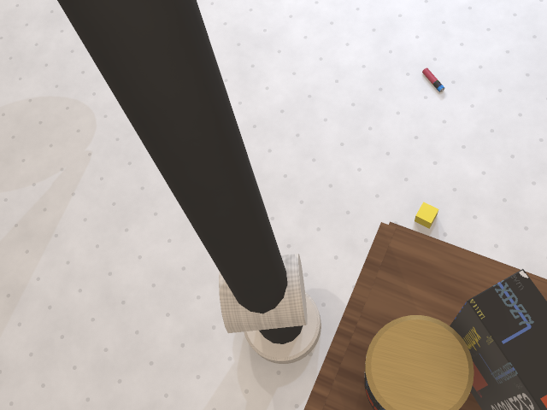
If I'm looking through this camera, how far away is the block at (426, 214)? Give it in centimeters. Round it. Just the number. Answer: 91
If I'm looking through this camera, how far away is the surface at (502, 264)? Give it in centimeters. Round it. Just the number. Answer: 58
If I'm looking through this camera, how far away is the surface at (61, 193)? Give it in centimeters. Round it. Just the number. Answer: 102
